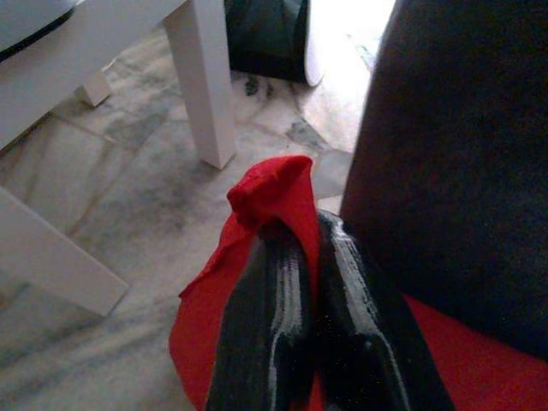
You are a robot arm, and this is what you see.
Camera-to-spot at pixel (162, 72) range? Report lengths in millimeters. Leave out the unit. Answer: 865
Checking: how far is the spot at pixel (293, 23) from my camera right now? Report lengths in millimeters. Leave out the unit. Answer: 781
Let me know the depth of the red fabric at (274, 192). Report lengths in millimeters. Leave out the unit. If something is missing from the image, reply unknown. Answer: 81
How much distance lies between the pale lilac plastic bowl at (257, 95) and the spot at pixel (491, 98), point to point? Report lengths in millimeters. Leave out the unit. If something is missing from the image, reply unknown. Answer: unknown
